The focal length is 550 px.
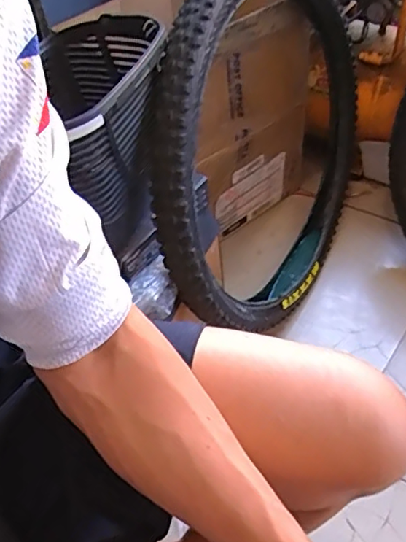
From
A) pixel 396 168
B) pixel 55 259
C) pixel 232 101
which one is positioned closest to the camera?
pixel 55 259

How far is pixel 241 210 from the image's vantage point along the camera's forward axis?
1287 mm

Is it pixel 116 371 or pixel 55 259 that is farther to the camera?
pixel 116 371

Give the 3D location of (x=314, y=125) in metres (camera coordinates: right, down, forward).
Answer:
(0.277, -0.361, 1.371)

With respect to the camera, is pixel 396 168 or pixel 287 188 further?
pixel 287 188

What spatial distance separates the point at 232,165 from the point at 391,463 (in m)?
0.86

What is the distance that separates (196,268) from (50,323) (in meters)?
0.49

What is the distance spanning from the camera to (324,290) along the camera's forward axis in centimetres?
122.3

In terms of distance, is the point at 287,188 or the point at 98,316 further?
the point at 287,188

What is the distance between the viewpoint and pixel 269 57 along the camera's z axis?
1071 mm

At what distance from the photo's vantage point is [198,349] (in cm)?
45.3

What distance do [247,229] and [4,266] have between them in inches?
41.38

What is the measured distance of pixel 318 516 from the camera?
47.5 cm

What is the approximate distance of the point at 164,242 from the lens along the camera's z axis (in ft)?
2.62

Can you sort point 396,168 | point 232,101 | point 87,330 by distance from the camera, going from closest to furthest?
1. point 87,330
2. point 232,101
3. point 396,168

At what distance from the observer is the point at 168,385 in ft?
1.22

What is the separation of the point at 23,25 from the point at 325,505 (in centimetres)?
41.9

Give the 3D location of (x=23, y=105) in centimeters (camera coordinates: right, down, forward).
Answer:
(-8.8, -8.1, 27.3)

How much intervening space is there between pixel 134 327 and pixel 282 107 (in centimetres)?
92.7

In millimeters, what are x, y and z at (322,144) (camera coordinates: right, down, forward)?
(329, -349, 1518)

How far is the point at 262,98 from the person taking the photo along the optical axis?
112.5 cm

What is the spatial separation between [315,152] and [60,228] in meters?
1.31

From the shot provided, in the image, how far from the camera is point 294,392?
0.43 metres
